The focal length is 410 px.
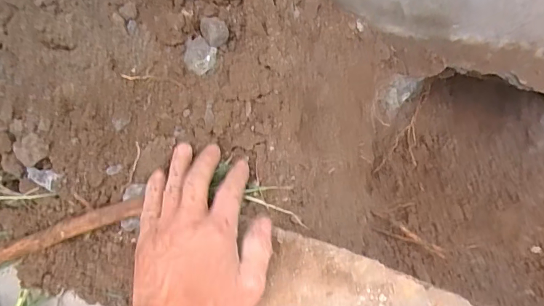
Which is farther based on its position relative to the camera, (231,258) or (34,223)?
(34,223)

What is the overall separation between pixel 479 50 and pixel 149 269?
416 mm

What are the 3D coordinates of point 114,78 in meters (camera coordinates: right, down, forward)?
(-0.152, -0.072, 0.396)

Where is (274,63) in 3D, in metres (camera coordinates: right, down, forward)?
(0.002, -0.091, 0.417)

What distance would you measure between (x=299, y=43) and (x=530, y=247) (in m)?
0.396

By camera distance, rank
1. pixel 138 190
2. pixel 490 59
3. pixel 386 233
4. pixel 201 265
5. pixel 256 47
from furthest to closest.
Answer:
pixel 386 233
pixel 490 59
pixel 256 47
pixel 138 190
pixel 201 265

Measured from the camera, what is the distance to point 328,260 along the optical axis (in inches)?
13.28

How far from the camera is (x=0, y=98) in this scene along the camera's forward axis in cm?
37.1

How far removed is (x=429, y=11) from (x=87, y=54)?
1.150 ft

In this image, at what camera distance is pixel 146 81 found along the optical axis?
406 mm

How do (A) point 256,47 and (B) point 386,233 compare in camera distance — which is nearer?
(A) point 256,47

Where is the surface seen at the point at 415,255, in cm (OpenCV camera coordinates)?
(18.0, 12.8, 51.4)

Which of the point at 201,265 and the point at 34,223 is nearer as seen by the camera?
the point at 201,265

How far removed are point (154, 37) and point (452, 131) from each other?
0.515m

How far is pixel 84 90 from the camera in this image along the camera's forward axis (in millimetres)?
387

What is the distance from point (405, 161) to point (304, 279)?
14.97 inches

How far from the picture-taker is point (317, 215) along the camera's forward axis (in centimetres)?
44.9

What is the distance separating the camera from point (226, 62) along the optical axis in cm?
42.3

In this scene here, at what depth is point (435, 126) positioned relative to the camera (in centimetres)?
69.3

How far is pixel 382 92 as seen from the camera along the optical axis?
557 millimetres

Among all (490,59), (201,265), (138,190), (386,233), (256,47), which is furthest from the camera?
(386,233)

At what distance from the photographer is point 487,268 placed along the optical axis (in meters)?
0.522

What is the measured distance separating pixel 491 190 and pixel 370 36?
0.310 m
